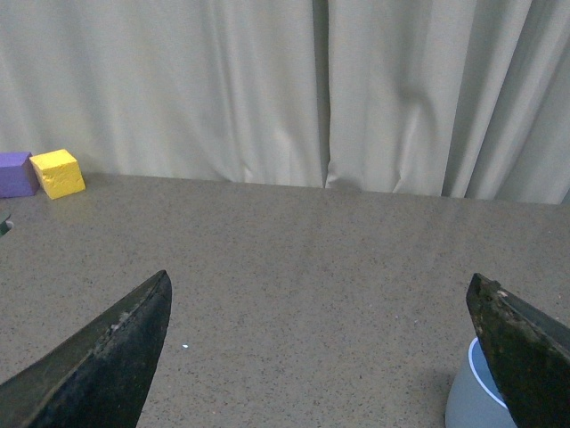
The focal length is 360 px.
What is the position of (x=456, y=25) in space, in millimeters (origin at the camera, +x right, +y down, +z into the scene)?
(256, -288, 525)

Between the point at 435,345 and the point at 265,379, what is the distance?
19.7 centimetres

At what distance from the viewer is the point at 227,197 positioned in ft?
2.184

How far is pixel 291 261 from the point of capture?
0.513 metres

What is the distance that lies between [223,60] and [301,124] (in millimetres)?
168

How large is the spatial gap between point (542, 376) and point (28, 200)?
74.8cm

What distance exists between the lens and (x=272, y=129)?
2.108 ft

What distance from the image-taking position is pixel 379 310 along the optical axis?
441 mm

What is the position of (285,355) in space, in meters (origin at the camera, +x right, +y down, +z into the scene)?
(0.001, 0.146, 0.382)

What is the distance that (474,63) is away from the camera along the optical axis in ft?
1.913

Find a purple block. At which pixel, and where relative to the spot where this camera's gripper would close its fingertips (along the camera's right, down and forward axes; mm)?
(16, 174), offset (-469, -95, 501)

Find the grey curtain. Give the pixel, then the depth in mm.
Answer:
[312, 89], 593 mm

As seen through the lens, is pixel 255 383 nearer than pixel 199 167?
Yes

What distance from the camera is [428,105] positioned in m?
0.598

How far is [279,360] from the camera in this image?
37.6 cm

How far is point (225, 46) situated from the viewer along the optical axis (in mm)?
563

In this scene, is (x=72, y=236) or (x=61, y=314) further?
(x=72, y=236)

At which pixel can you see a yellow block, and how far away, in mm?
[58,172], 610 mm

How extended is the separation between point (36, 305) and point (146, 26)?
0.436m
